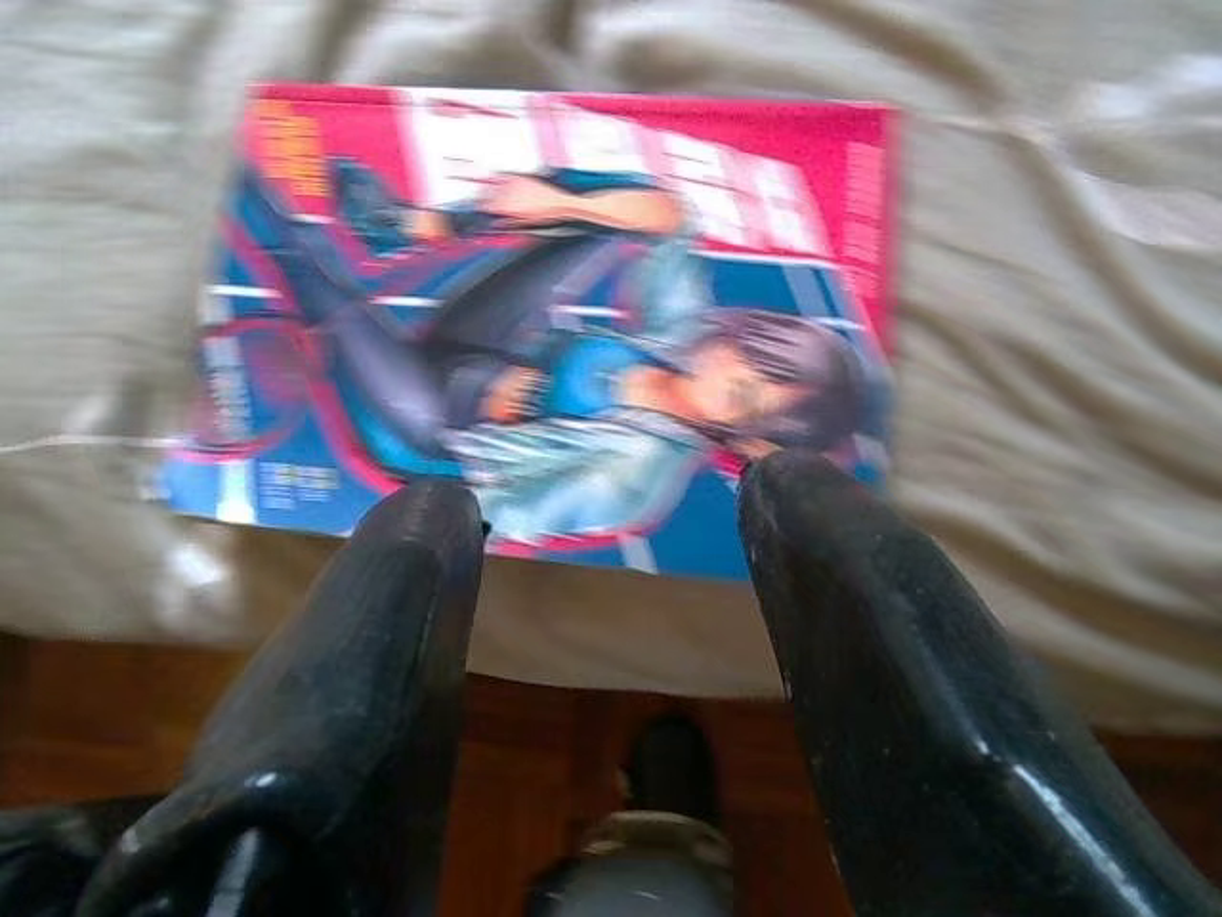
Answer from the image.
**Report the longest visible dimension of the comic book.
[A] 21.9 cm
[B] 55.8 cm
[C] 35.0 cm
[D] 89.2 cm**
[A]

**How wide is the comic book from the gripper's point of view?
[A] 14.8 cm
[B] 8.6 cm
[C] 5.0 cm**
[A]

